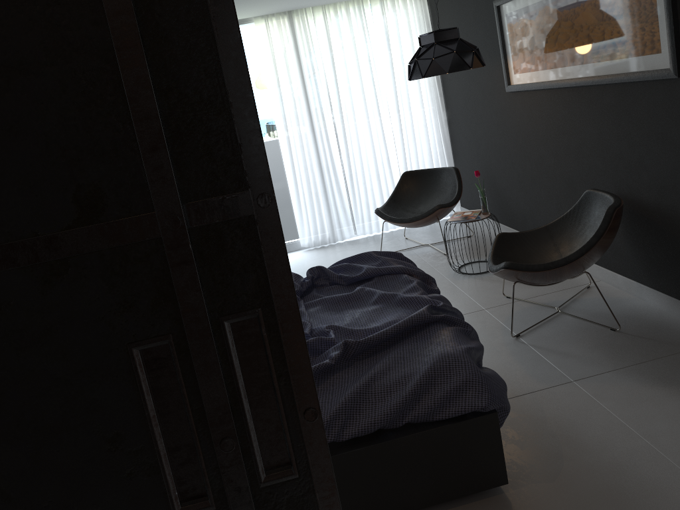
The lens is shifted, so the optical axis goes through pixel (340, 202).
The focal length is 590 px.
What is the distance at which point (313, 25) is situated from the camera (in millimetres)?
6034

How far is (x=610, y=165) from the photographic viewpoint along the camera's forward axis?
12.0 feet

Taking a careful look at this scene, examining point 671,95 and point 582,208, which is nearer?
point 671,95

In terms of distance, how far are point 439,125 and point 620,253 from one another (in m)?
3.03

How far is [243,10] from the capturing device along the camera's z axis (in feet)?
17.6

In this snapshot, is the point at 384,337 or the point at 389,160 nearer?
the point at 384,337

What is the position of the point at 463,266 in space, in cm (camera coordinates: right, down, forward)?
(102, 53, 486)

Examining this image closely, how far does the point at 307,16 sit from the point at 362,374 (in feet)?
14.8

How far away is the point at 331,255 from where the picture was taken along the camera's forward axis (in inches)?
234

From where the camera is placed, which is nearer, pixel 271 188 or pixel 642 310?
pixel 271 188

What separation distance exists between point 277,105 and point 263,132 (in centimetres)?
33

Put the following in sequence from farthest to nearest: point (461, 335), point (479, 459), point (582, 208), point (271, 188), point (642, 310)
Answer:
point (582, 208), point (642, 310), point (461, 335), point (479, 459), point (271, 188)

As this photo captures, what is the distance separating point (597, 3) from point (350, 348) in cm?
251

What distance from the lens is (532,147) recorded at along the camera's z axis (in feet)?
15.2

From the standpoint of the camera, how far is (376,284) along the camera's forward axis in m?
3.08

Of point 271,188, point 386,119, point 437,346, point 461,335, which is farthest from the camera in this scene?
point 386,119

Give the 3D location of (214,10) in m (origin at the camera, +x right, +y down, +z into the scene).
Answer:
(-0.17, -0.26, 0.79)

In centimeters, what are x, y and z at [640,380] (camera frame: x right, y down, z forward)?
(141, 84, 276)

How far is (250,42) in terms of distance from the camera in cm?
609

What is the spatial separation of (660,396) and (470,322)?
1.29 m

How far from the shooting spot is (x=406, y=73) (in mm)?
6294

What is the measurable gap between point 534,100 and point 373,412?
305cm

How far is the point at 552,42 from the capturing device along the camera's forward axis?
3988mm
